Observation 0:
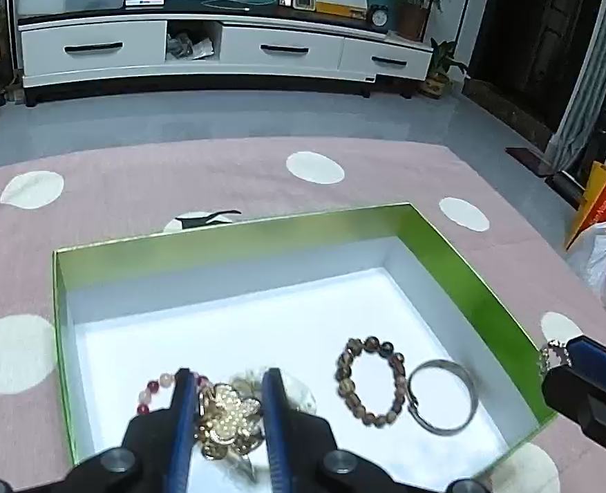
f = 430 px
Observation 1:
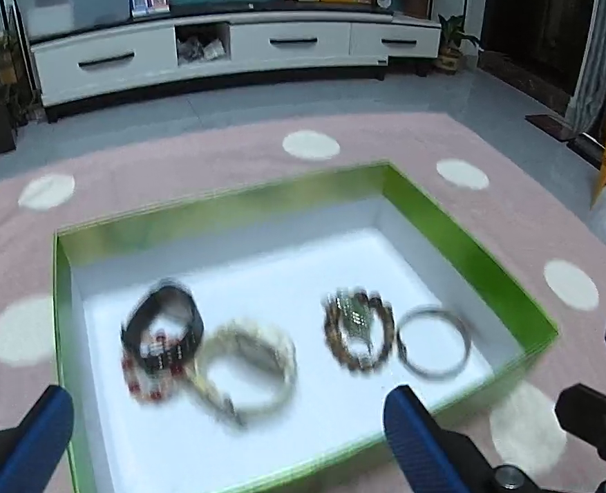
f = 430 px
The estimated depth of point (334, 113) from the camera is 175 centimeters.
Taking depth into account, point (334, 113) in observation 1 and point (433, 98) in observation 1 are 66 centimeters apart.
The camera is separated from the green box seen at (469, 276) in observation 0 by 30 centimeters.
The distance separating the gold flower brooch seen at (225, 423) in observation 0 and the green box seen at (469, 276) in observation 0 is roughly 24 centimeters.
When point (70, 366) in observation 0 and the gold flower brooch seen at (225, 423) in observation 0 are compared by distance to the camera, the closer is the gold flower brooch seen at (225, 423) in observation 0.
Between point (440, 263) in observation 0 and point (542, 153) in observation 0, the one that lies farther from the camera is point (542, 153) in observation 0.
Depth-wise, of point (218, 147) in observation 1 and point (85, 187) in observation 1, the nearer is point (85, 187) in observation 1.
